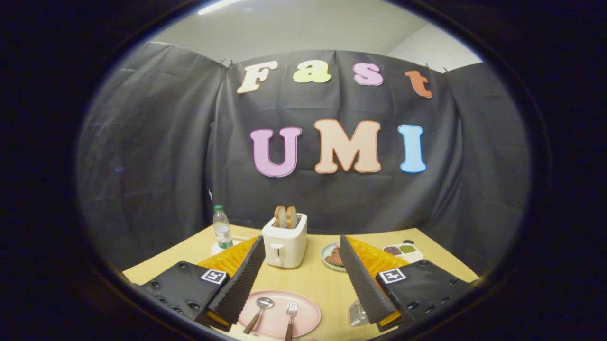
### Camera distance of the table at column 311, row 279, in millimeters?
Somewhere near 385 millimeters.

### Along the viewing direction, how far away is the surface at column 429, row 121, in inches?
About 26.2 inches.

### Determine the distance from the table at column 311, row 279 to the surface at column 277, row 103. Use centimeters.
I get 97.6 centimeters.

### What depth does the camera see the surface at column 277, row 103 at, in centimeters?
80.5 centimeters, roughly.

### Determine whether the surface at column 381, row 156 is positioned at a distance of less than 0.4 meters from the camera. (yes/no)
no

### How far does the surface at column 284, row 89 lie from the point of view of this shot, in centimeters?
I'd estimate 79.2 centimeters.

